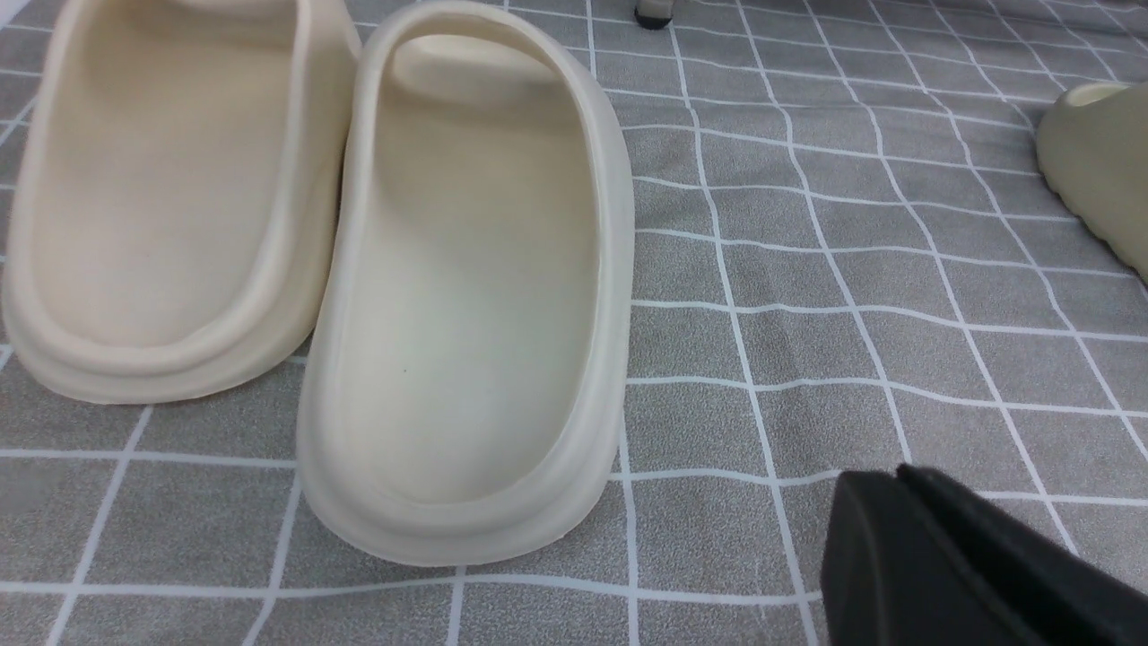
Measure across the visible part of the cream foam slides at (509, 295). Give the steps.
Actual span ≈ 9.0 cm
Opposite edges: (331, 264), (630, 317)
Span in the image = √((630 − 331)² + (317 − 264)²) = 304 px
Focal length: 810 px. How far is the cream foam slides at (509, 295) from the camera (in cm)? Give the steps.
Distance = focal length × actual span ÷ span in the image = 810 × 9.0 ÷ 304 = 24.0 cm
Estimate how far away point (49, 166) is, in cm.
23.8
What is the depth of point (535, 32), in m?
0.265
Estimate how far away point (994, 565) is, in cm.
9.2
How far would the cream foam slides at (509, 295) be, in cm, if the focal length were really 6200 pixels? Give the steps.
Distance = focal length × actual span ÷ span in the image = 6200 × 9.0 ÷ 304 = 183.6 cm
